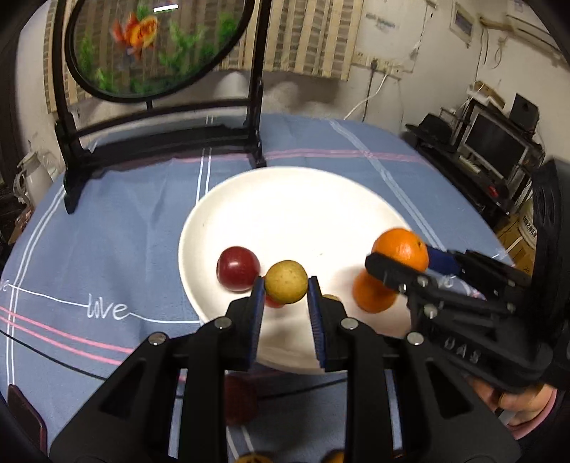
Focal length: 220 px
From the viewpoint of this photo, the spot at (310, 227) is 261 millimeters away.
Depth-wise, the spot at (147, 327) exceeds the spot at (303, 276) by 36 millimeters.
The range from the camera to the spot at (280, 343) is 159 millimeters.
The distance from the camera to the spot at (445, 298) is 85 millimeters.
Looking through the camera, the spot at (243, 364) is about 63 millimeters away.
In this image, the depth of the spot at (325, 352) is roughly 68 millimeters.
